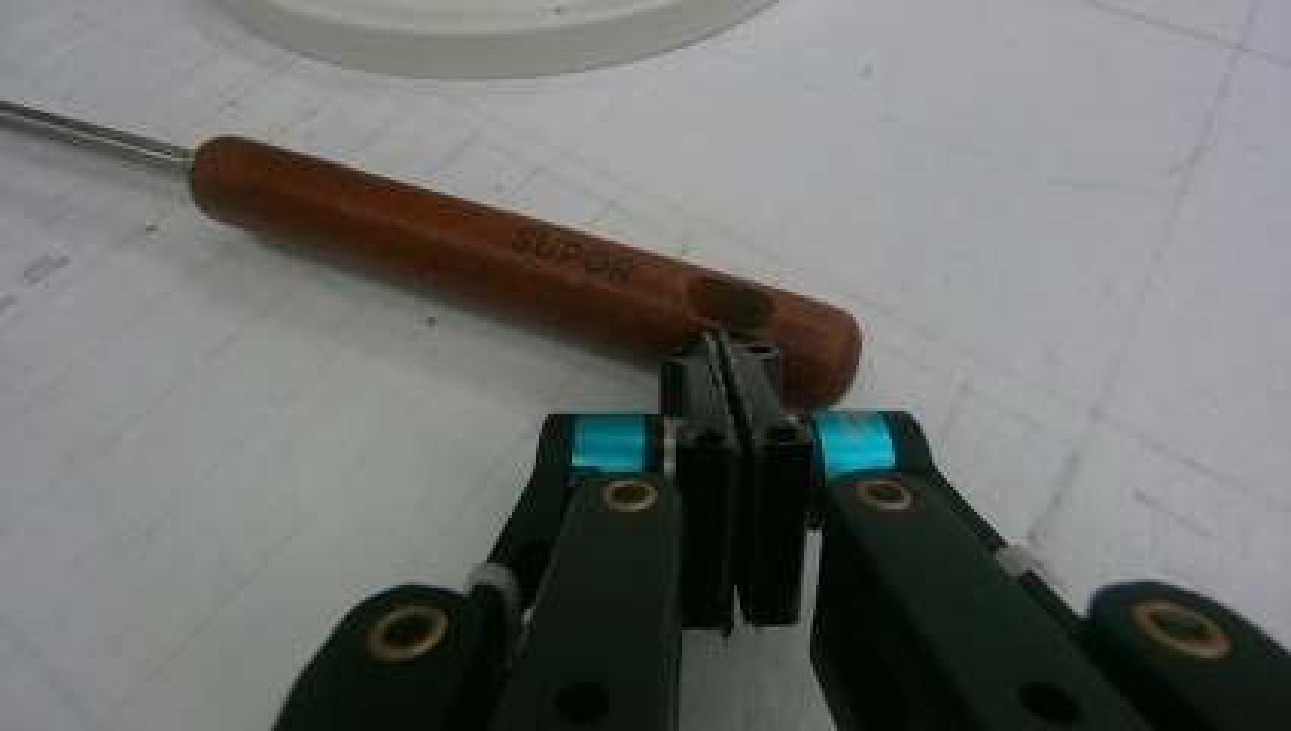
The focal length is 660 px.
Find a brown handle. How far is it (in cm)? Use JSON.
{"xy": [619, 296], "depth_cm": 10.2}
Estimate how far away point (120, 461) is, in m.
0.111
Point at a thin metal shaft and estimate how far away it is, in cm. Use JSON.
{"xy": [141, 150], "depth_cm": 15.1}
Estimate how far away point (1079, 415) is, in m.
0.113
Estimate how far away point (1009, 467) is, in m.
0.108
